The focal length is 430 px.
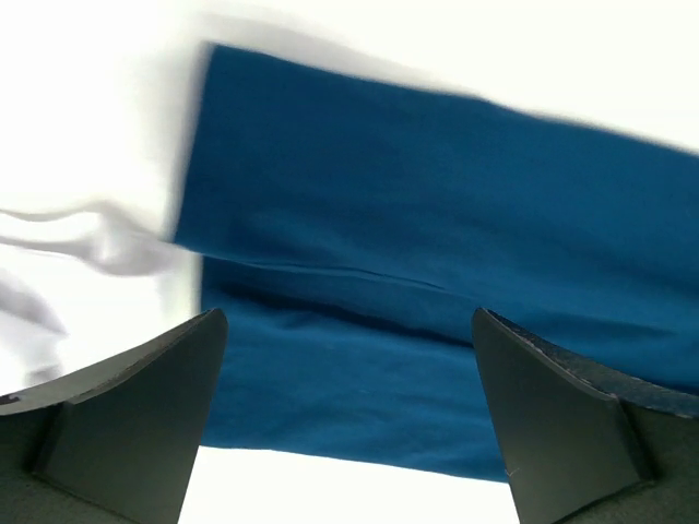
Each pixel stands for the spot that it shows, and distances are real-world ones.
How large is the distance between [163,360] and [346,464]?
0.695 ft

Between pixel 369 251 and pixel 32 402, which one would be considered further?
pixel 369 251

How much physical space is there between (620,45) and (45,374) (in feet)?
1.060

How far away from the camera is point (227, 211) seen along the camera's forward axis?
0.205 metres

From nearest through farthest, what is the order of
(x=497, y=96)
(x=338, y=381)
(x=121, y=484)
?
(x=121, y=484) → (x=497, y=96) → (x=338, y=381)

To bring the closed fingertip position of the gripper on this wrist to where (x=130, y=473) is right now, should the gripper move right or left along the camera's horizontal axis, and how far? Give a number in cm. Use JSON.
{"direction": "left", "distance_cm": 4.1}

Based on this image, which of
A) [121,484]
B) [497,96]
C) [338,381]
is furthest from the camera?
[338,381]

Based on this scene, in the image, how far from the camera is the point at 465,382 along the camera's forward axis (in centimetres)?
24.9

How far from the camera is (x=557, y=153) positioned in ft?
0.660

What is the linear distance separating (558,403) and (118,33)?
0.213 meters

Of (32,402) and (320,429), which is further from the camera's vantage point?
(320,429)

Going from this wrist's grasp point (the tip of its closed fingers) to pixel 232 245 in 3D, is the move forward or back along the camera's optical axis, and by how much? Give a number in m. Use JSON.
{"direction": "forward", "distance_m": 0.057}

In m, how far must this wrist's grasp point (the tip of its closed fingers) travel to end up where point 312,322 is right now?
0.082

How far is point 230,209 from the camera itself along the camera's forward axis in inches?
8.06

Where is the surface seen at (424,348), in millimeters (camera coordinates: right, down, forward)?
(46, 49, 237)

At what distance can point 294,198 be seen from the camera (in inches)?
8.10

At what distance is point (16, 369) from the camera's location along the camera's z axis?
0.724 ft

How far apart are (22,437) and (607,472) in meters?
0.089

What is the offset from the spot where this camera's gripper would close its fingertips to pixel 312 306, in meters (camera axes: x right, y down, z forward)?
(-0.014, 0.007, 0.078)

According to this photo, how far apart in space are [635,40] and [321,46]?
0.138m

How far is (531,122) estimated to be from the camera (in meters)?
0.197

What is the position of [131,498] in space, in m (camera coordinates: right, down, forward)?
(-0.043, 0.049, 0.086)

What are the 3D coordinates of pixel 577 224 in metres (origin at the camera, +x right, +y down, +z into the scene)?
(0.119, -0.018, 0.211)

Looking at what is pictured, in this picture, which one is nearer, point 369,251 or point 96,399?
point 96,399

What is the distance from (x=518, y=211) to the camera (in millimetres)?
209

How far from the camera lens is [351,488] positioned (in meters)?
0.283

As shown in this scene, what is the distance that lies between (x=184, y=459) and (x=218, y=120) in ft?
0.473
